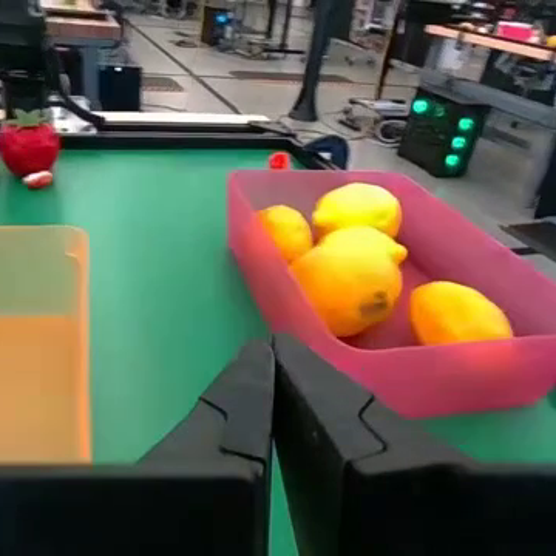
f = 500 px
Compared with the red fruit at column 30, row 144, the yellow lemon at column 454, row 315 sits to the right in the photo.
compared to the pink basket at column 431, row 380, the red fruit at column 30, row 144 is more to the left in this shot.
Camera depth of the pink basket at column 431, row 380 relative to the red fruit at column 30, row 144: closer.
